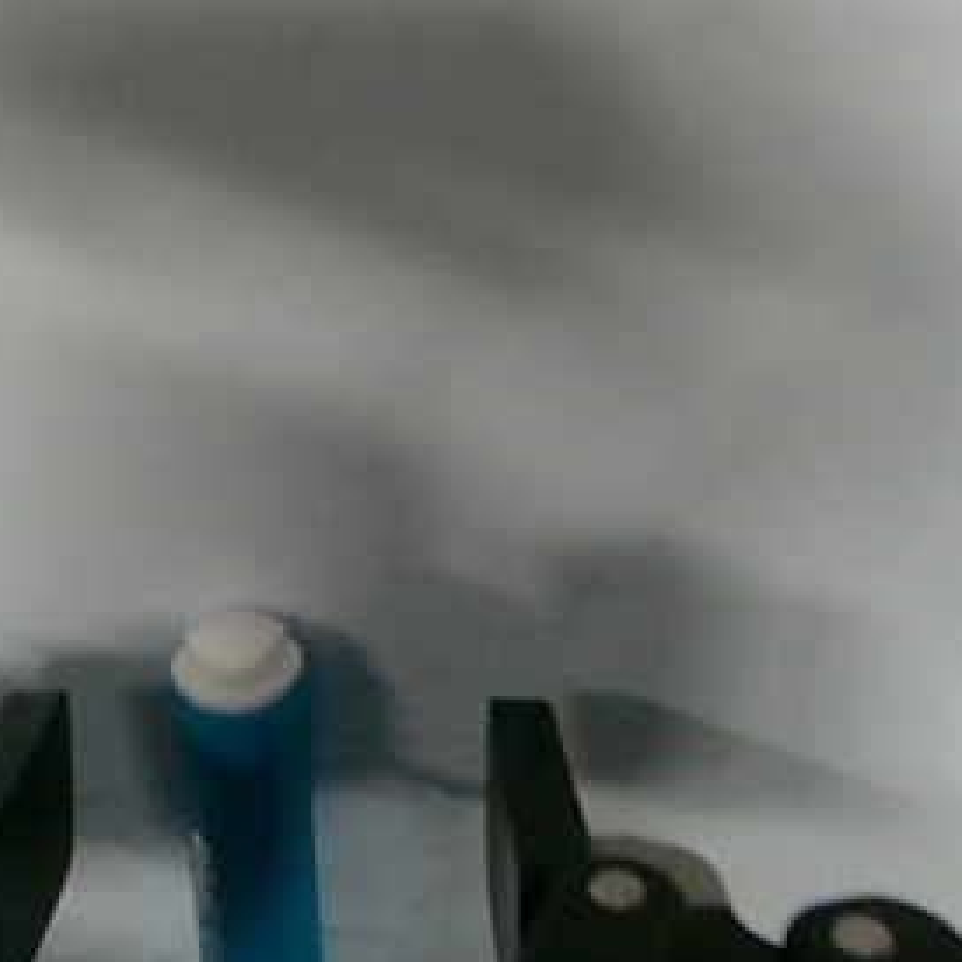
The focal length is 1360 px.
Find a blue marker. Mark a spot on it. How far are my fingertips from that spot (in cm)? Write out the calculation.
Where the fingertips would meet: at (286, 775), depth: about 16.4 cm
Blue marker: at (250, 841), depth: about 15.8 cm
Ahead = object depth - fingertip depth = 15.8 - 16.4 = -0.6 cm
Right of the fingertips: about -0.4 cm
Down from the fingertips: about 0.6 cm
Distance = sqrt(ahead^2 + right^2 + down^2) = sqrt((-0.6)^2 + (-0.4)^2 + 0.6^2) = 0.9 cm
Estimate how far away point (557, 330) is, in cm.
15.3
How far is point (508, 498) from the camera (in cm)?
15.9
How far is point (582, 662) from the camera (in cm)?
16.4
